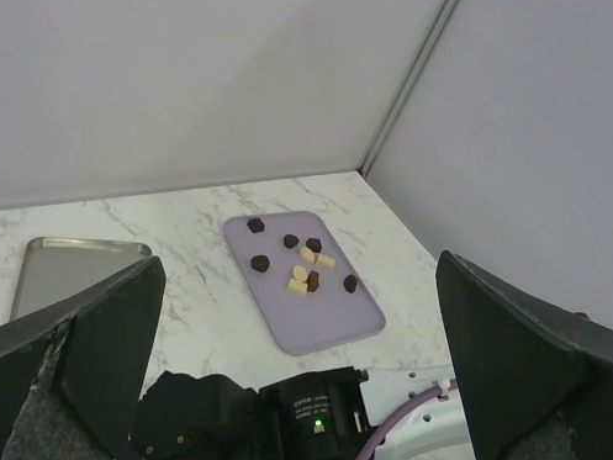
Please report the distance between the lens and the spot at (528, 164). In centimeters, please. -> Approximately 92.1 cm
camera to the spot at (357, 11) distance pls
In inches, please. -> Approximately 34.8 in
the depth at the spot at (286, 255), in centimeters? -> Approximately 91.6 cm
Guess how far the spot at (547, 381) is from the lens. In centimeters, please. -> Approximately 8.4 cm
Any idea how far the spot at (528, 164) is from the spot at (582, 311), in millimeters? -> Approximately 287 mm
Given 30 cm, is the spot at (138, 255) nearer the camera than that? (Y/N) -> N
